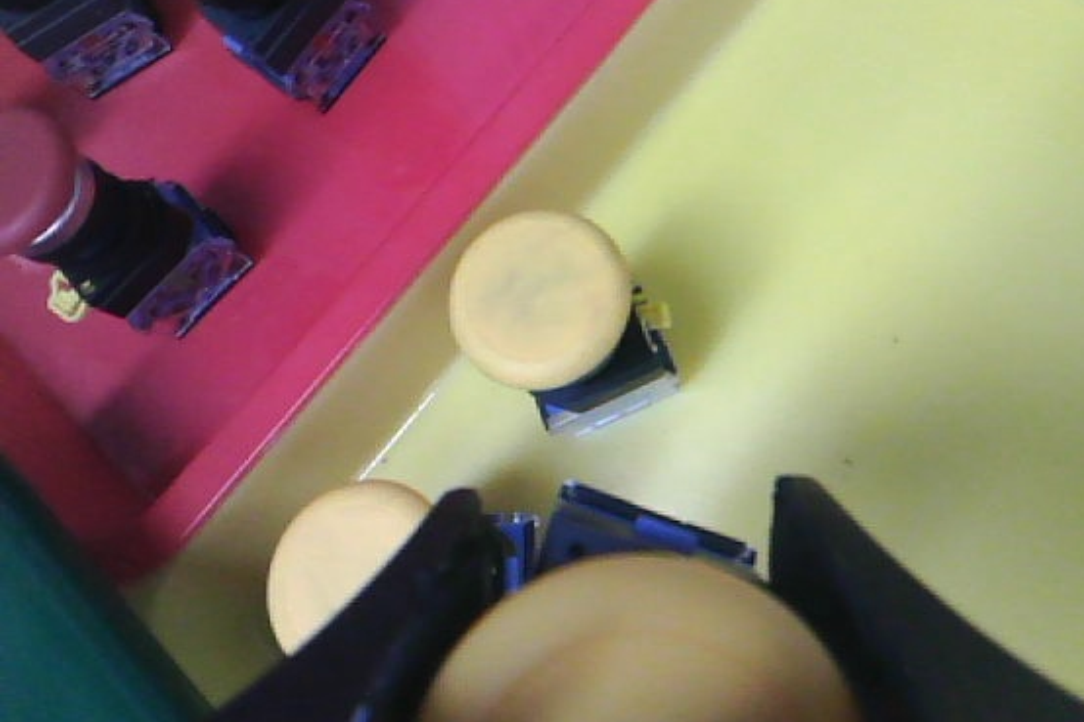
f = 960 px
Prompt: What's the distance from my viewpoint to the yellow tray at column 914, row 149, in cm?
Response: 26.6 cm

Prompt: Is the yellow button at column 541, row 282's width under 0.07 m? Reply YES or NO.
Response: YES

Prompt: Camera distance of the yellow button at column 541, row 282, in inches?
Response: 7.7 in

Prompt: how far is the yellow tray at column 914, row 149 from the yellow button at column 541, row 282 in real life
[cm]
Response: 12.5 cm

